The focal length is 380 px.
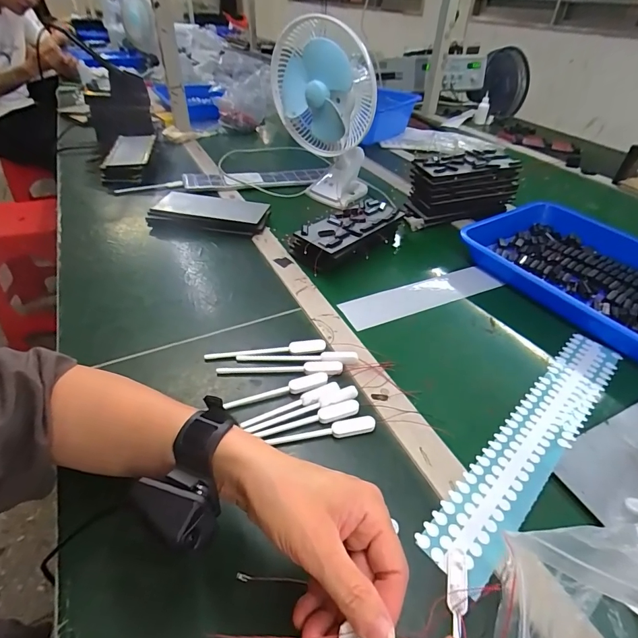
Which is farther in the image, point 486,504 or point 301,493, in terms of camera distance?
point 486,504

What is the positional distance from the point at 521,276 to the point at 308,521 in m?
0.490

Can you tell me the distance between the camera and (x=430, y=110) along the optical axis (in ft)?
4.704

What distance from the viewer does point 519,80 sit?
1.542 metres

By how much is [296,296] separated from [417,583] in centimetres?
37.3

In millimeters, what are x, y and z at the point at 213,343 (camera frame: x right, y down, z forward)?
(-133, 31, 490)

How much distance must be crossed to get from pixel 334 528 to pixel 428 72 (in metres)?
1.570

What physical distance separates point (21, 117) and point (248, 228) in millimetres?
1638

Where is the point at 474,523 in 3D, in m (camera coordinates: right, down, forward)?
(0.135, 0.177, 0.335)

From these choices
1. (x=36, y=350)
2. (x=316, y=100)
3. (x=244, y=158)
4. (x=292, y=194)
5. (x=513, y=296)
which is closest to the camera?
(x=36, y=350)

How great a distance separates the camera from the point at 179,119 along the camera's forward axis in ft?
3.491

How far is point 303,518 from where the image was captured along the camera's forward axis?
0.228m

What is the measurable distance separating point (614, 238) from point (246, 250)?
2.097 feet

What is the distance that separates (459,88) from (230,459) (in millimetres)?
1674

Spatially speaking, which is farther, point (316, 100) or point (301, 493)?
point (316, 100)

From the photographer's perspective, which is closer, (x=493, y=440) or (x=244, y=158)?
(x=493, y=440)

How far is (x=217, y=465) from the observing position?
0.867 ft

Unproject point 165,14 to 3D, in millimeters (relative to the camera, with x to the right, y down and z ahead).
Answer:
(-367, -731, 911)

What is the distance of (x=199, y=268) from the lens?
60.7 centimetres

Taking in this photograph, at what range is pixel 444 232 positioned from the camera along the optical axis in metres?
0.733

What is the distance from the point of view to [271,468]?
9.93 inches

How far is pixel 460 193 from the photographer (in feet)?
2.348

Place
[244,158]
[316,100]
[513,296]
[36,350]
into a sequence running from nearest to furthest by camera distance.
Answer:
[36,350] < [513,296] < [316,100] < [244,158]
